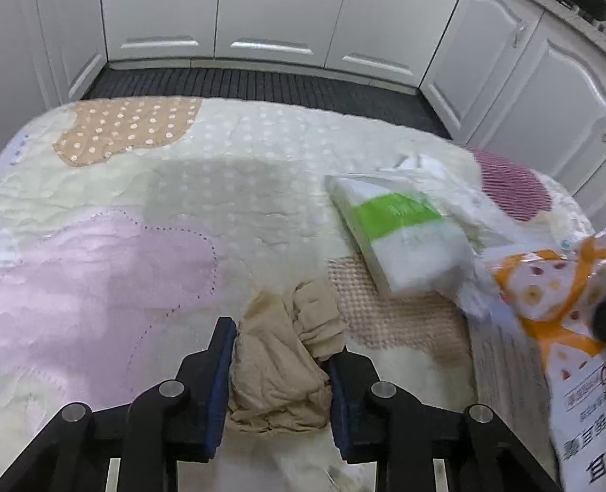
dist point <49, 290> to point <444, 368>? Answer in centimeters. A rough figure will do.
21 centimeters
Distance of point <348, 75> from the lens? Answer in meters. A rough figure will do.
1.29 meters
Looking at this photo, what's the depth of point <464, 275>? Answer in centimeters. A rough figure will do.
16 centimeters
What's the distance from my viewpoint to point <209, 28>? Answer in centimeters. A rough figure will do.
103 centimeters
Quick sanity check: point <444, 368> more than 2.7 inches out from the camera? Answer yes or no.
yes
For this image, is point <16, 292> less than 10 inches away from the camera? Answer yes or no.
yes
